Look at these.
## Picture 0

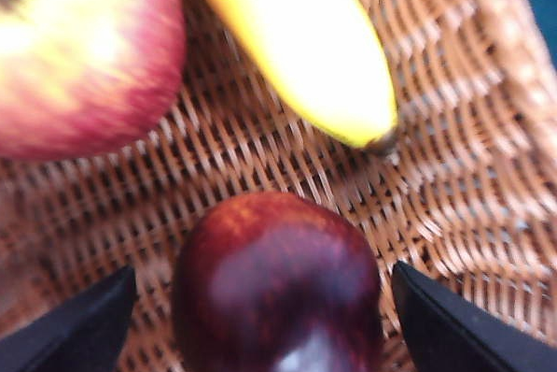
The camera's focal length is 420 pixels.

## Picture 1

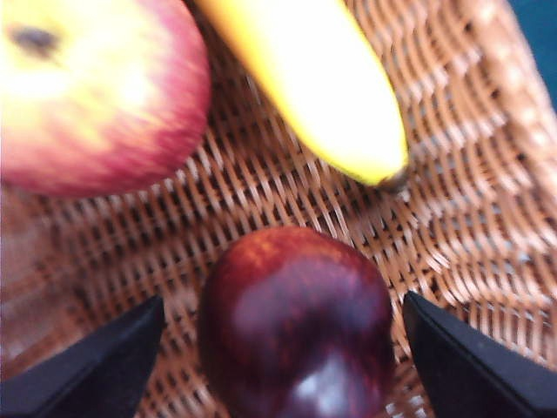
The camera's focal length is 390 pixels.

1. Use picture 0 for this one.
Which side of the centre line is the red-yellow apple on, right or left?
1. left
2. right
1. left
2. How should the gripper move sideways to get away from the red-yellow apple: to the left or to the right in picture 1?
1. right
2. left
1. right
